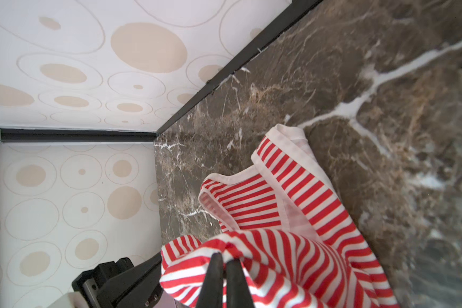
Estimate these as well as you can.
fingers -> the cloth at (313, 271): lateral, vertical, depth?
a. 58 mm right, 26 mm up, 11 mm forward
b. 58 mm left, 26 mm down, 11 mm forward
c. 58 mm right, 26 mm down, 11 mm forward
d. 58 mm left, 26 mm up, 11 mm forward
c

